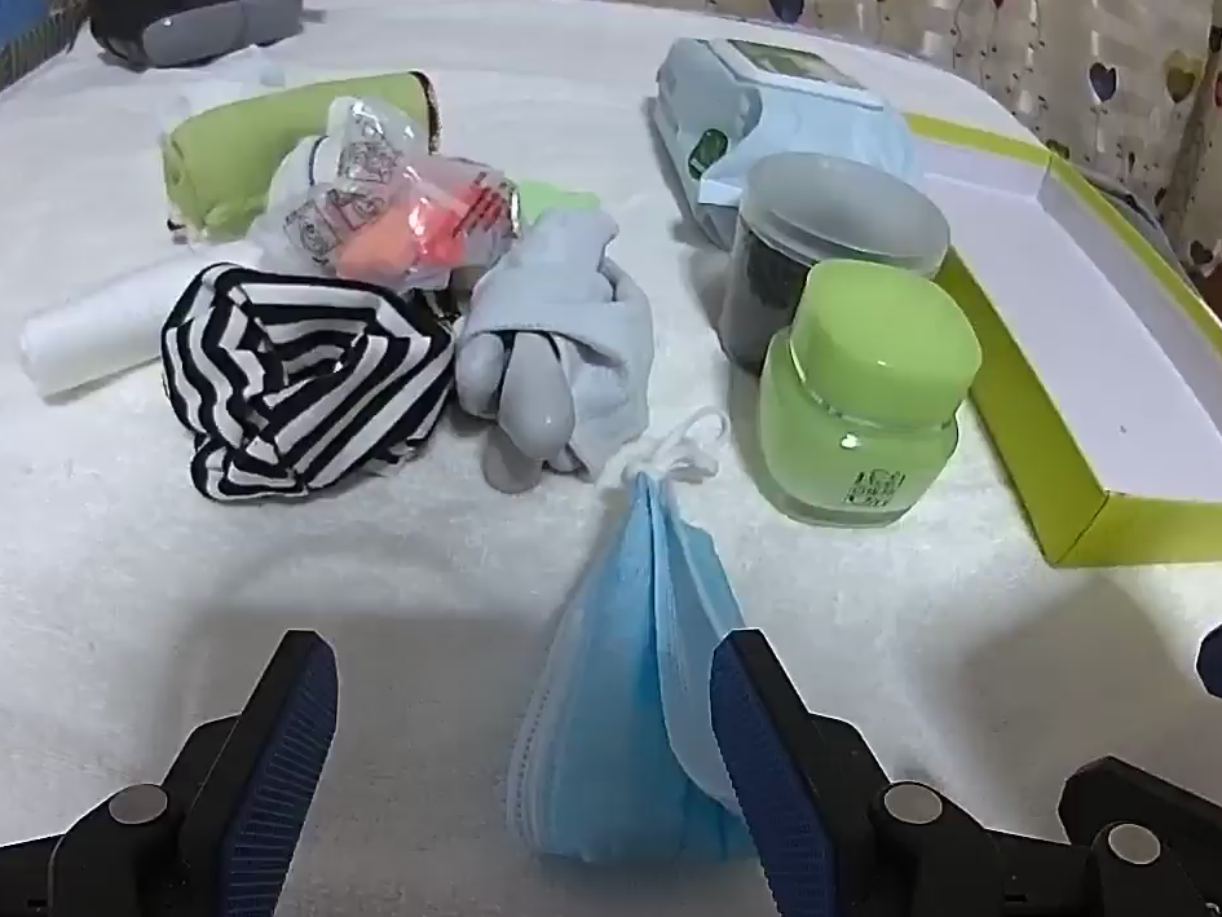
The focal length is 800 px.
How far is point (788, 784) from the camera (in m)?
0.082
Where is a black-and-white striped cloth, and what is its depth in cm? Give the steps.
Pixel: (295, 382)
Endpoints: (307, 278), (307, 493)
Span in the image = 493 − 278 = 215 px
Real span ≈ 5.5 cm
Distance from the camera = focal length × real span / span in the image = 800 × 5.5 / 215 = 20.5 cm
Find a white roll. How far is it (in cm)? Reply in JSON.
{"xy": [107, 329], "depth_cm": 21.6}
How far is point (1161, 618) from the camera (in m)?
0.188
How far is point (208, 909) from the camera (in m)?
0.064
